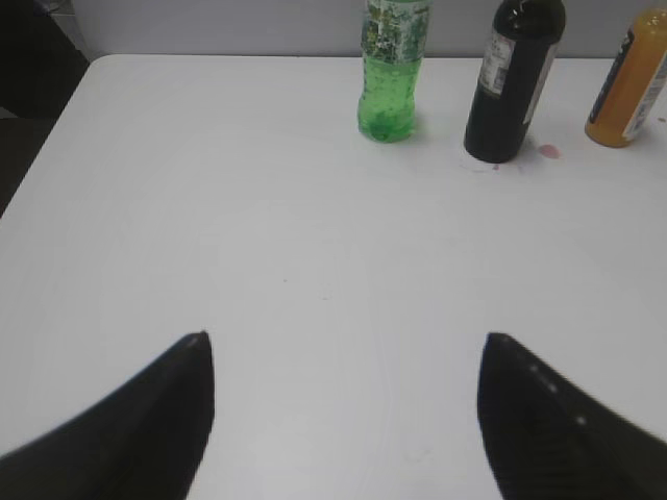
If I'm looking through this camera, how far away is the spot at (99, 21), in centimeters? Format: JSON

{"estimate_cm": 64.9}

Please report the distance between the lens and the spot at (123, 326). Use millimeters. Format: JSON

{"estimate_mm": 393}

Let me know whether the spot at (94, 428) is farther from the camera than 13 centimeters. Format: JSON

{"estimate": false}

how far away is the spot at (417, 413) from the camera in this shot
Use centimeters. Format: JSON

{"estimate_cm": 34.8}

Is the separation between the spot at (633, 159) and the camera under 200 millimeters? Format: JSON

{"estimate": false}

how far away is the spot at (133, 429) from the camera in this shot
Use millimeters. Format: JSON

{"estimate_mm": 78}

